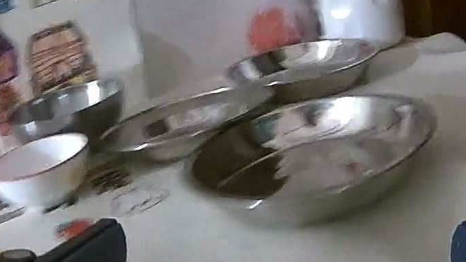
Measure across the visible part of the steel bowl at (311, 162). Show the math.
True size ≈ 14.8 cm
Edge pixels: (198, 188), (434, 133)
Size in pixels = √((434 - 198)² + (188 - 133)²) = 242 px
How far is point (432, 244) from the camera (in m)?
0.252
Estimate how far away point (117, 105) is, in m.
0.468
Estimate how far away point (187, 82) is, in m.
0.649
